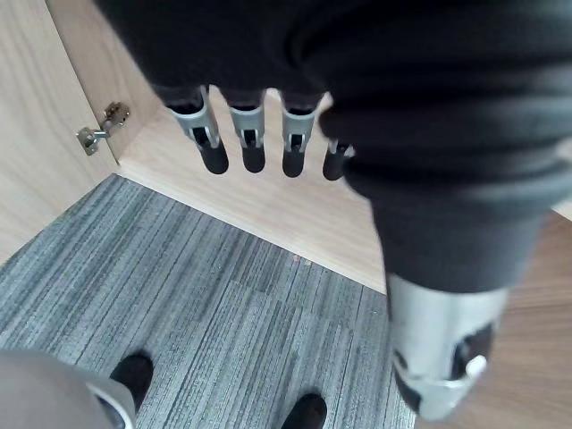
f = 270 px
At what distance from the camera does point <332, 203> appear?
It's about 661 millimeters away.
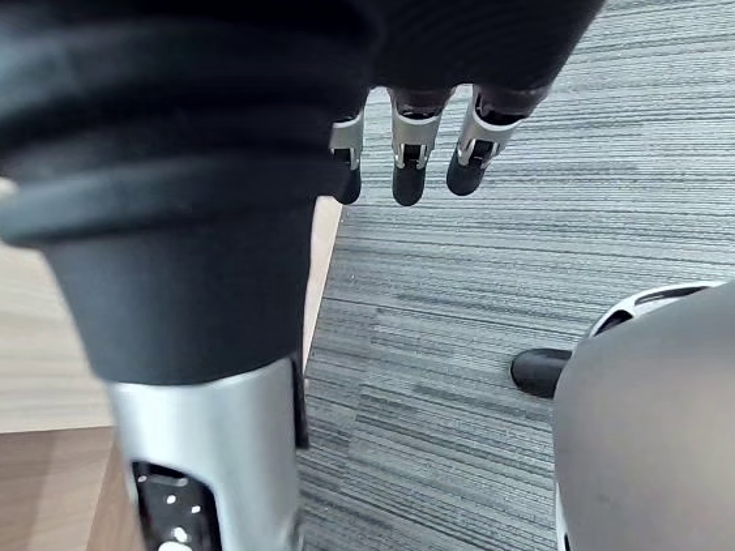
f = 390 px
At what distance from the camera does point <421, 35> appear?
It's about 68 millimeters away.
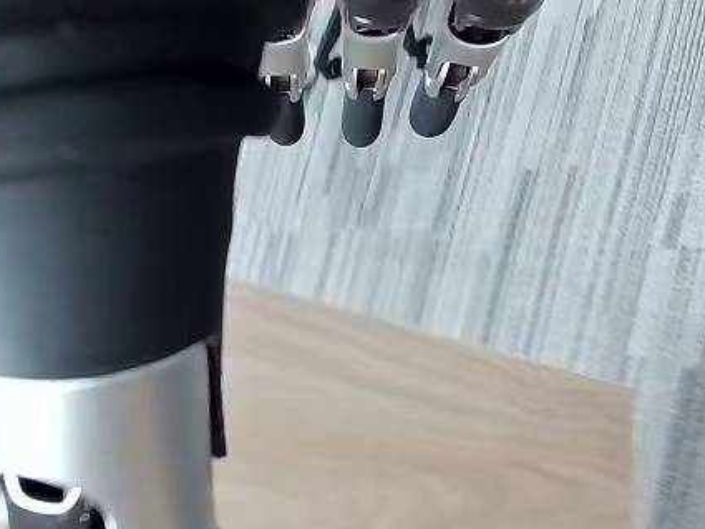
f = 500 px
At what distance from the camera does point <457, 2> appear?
It's about 117 millimeters away.
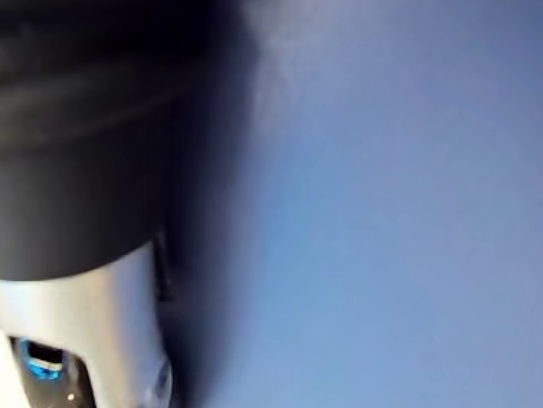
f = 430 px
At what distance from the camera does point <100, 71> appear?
It's about 48 millimeters away.
